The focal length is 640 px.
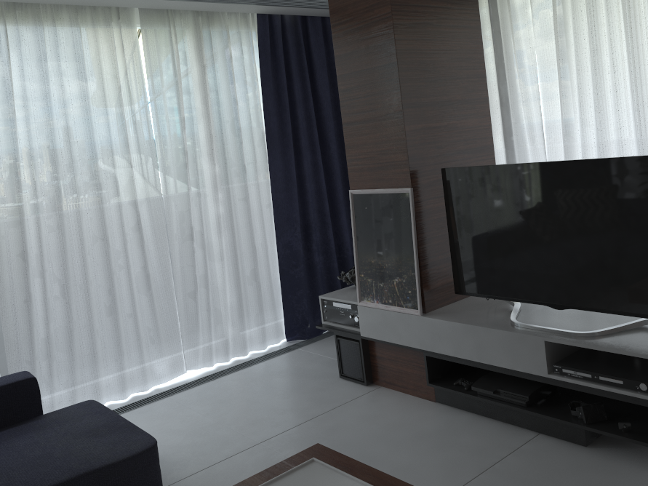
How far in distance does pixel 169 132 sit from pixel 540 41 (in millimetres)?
2655

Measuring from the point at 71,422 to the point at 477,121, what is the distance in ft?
9.09

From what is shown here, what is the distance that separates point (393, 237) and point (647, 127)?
1.77 m

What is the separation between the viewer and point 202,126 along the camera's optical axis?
4556mm

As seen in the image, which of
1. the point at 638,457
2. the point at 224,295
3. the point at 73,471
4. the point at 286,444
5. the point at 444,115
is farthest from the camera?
the point at 224,295

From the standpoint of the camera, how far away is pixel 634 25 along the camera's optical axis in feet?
12.7

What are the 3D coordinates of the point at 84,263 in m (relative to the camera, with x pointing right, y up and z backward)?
(-1.51, -0.13, -4.04)

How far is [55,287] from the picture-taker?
13.1 feet

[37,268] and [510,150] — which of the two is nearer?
[37,268]

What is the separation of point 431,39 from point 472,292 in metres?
1.43

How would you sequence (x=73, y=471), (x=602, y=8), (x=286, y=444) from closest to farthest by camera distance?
1. (x=73, y=471)
2. (x=286, y=444)
3. (x=602, y=8)

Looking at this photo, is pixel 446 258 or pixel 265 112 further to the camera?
pixel 265 112

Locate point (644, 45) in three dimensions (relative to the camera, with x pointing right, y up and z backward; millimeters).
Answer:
(1976, 1214, -3902)

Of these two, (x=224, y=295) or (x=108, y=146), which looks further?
(x=224, y=295)

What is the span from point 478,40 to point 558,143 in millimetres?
1055

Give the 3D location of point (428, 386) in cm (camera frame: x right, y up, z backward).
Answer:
(58, -80, -372)

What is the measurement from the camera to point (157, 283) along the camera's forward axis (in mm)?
4413

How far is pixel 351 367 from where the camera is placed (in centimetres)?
412

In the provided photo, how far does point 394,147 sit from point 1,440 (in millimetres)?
2423

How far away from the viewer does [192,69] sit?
4512 millimetres

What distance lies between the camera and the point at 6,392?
3250 mm

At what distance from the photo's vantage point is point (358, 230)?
3.88 m

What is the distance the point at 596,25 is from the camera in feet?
13.2
